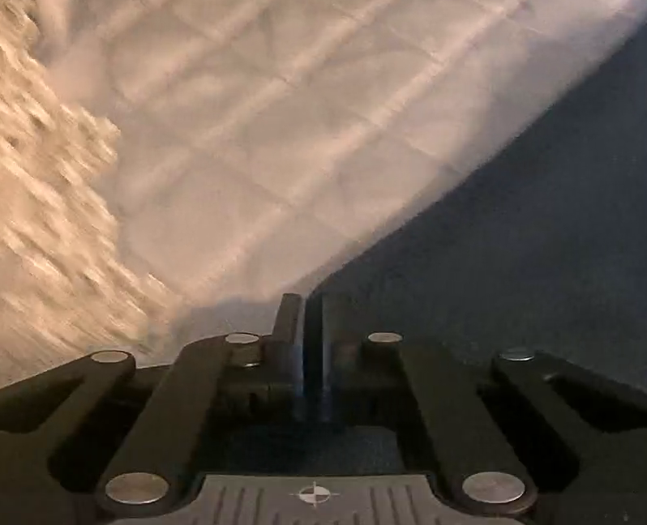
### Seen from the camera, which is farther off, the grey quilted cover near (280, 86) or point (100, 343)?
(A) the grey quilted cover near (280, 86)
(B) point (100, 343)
A

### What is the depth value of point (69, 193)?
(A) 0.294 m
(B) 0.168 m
B

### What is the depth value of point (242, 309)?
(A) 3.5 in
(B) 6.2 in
B

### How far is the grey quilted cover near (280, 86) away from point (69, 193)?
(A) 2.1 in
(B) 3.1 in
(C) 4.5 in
B

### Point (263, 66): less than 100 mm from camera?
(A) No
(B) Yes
A

